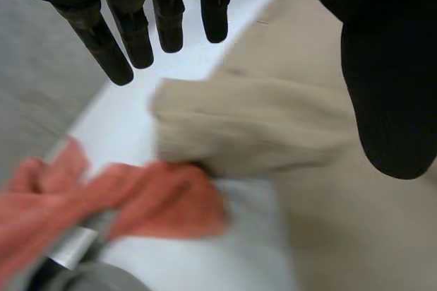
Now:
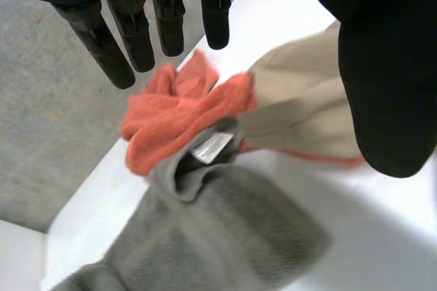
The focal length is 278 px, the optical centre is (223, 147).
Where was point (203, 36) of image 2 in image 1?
[79, 122]
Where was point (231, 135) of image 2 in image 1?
[96, 232]
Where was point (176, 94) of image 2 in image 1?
[40, 191]
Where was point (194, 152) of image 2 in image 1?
[54, 256]
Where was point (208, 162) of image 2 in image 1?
[70, 266]
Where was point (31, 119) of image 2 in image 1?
out of view
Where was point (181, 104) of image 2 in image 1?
[43, 201]
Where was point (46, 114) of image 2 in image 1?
out of view
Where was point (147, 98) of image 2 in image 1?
[3, 200]
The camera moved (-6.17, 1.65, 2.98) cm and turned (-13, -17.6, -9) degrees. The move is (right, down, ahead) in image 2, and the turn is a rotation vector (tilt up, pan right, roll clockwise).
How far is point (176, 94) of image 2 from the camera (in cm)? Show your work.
In image 1: (40, 191)
Lens distortion: small
Corrected for the turn = (40, 191) rotated by (13, 17.6, 9) degrees = (145, 107)
Parallax in x = 145 - 176 = -31 px
Pixels from centre = 145 - 223 = -78 px
Depth = (focal length × move right - pixels from centre × move ahead) / parallax = (278 × (-6.17) - (-78) × 2.98) / (-31) = (-1715.26 - (-232.44)) / (-31) = -1482.82 / (-31) = 47.8 cm
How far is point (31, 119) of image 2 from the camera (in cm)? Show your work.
In image 1: out of view, so can't triangulate
Depth by eye ≈ 55.0 cm
